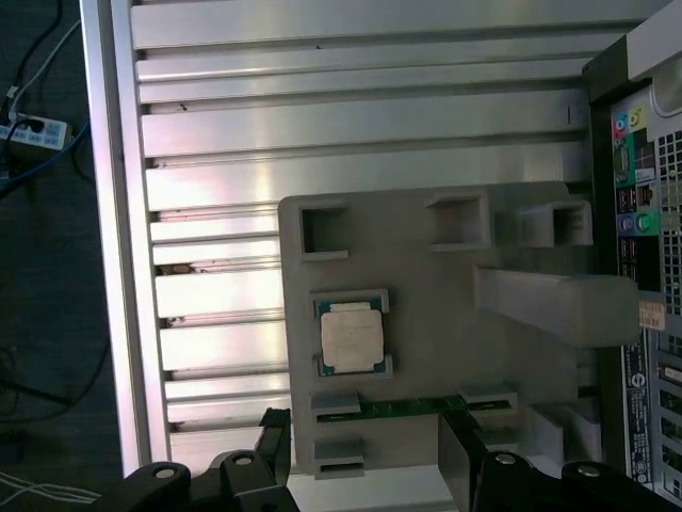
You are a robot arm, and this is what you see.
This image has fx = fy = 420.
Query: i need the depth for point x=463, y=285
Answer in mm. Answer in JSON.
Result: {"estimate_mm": 312}
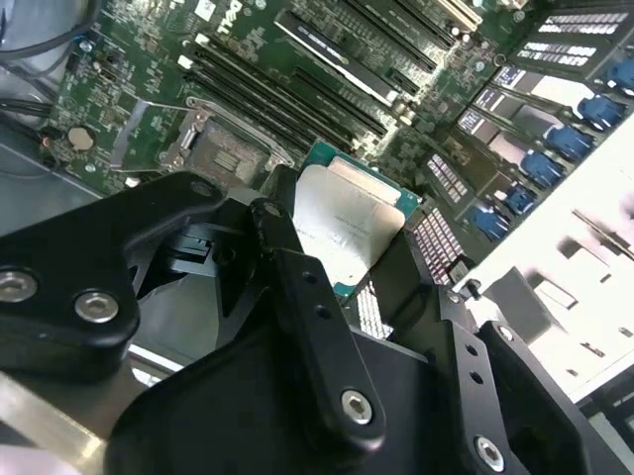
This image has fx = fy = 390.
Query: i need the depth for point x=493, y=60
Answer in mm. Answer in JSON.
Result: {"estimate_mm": 307}
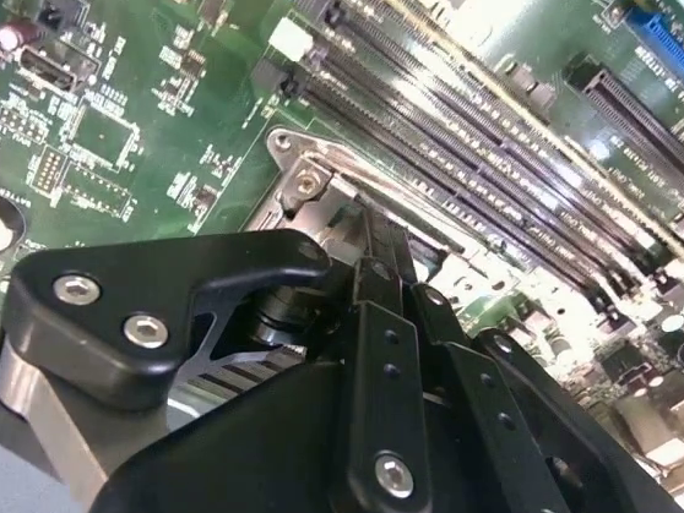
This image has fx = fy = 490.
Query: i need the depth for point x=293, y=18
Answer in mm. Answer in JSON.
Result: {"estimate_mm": 120}
